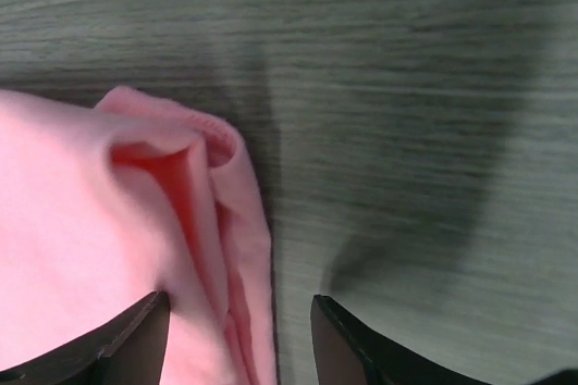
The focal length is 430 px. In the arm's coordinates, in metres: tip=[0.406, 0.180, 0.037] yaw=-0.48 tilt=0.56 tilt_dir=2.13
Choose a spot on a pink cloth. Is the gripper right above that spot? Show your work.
Pink cloth: at (44, 211)
Going straight down, the gripper lands at: (252, 281)
Gap right in the image ≈ -0.083 m
Gap up in the image ≈ 0.017 m
Image right, in the arm's axes = (cos(yaw), sin(yaw)) = (cos(-0.48), sin(-0.48)) = (0.887, -0.462)
Image up, in the arm's axes = (-sin(yaw), cos(yaw)) = (0.462, 0.887)
Move = gap right × image right + gap up × image up = -0.083 × (0.887, -0.462) + 0.017 × (0.462, 0.887) = (-0.066, 0.053) m
Goal = tip + move = (0.406, 0.180) + (-0.066, 0.053) = (0.340, 0.233) m
Length of the move = √((-0.066)² + 0.053²) = 0.085 m
Lined up (within 0.02 m)? 0.085 ≥ 0.02, so no
